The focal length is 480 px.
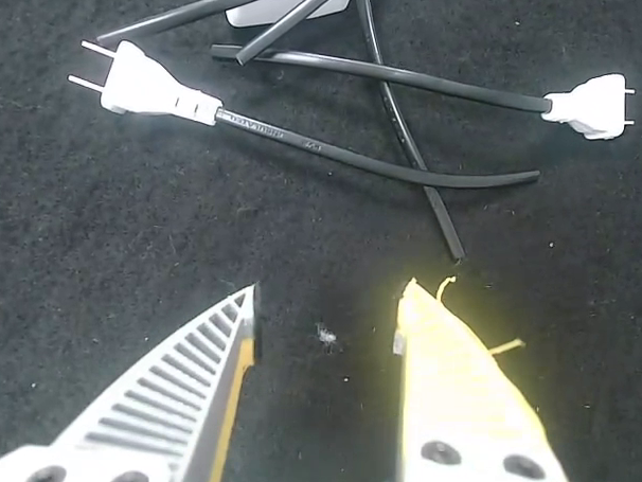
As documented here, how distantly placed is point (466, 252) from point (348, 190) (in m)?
0.050

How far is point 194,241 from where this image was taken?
169 millimetres

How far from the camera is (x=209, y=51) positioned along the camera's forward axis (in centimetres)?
18.4

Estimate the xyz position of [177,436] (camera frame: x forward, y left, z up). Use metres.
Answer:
(0.080, 0.024, -0.033)

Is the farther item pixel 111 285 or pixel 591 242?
pixel 591 242

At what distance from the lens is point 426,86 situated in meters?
0.182

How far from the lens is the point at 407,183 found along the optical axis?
18.5cm

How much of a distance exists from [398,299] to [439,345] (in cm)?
7.0

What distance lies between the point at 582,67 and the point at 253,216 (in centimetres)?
15.3

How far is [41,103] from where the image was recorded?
172mm

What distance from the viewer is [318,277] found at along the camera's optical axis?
173 mm

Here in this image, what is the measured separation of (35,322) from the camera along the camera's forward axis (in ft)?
0.517

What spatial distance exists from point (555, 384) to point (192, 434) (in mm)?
145

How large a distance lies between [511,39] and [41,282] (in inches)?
8.05

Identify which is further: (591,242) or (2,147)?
(591,242)

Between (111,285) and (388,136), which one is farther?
(388,136)

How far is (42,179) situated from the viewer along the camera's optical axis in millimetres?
167

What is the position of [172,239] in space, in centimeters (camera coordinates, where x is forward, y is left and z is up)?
(16.8, 5.2, 0.0)

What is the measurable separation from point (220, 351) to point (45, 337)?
8.9 centimetres

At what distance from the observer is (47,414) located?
153mm

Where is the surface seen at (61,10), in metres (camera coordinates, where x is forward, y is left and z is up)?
(0.179, 0.098, 0.088)
